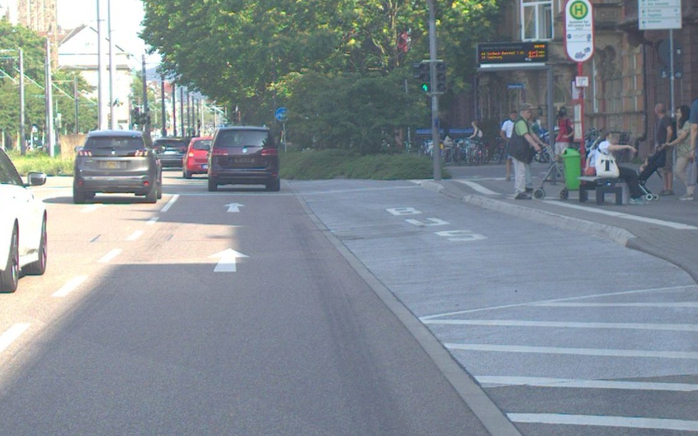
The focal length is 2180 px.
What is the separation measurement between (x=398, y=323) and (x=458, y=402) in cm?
468

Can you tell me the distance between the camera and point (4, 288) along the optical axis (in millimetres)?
19288

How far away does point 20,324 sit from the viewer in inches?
652

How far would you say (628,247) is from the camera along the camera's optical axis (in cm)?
2484

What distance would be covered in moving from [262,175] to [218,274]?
107ft

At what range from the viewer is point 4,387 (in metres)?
12.6

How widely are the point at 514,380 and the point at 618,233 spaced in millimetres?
14331

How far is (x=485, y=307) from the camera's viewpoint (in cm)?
1772

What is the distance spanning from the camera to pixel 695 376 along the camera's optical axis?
12.6m

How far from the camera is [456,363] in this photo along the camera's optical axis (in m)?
13.9

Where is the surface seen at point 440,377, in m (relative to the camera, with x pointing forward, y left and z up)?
(13.10, -0.55, -0.95)

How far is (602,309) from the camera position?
55.8ft

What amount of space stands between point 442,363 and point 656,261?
8.78 meters

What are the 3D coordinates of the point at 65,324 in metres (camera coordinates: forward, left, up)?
(16.61, 2.17, -0.81)

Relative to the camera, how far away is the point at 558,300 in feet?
58.4

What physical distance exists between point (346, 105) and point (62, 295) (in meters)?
49.8

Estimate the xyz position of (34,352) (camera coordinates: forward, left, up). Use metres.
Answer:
(14.66, 2.12, -0.90)

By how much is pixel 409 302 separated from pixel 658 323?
392 cm
